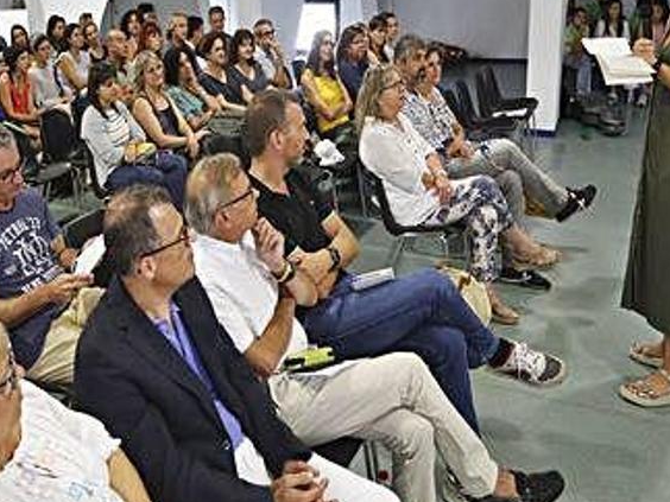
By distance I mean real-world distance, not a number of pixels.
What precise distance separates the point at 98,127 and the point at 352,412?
312 cm

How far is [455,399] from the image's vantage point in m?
2.54

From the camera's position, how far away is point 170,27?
751cm

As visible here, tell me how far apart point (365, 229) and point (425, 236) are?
588 mm

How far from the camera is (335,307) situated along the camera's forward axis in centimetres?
265

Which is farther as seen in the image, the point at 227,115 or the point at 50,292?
the point at 227,115

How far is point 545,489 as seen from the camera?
2.40 metres

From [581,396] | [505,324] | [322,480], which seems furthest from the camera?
[505,324]

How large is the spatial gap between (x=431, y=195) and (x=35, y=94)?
4.07 metres

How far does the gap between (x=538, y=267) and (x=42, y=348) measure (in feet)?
8.71

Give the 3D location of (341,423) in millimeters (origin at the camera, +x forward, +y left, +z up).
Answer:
(2164, -16, -418)

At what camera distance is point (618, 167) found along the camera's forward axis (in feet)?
22.2

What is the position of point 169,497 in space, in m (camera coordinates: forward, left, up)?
(1.69, 0.32, -0.47)

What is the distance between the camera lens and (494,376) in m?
3.31

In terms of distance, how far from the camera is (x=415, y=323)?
258 centimetres

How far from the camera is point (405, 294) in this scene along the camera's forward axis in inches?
102

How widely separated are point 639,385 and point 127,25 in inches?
256

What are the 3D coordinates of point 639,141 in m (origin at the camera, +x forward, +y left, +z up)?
(7.93, -2.68, 0.96)

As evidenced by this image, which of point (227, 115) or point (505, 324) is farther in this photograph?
point (227, 115)

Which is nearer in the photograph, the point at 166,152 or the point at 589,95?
the point at 166,152

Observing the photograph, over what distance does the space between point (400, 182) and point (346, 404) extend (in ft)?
6.09

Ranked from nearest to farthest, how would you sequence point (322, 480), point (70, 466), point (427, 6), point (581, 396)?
1. point (70, 466)
2. point (322, 480)
3. point (581, 396)
4. point (427, 6)

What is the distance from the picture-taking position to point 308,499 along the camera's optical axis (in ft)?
5.88
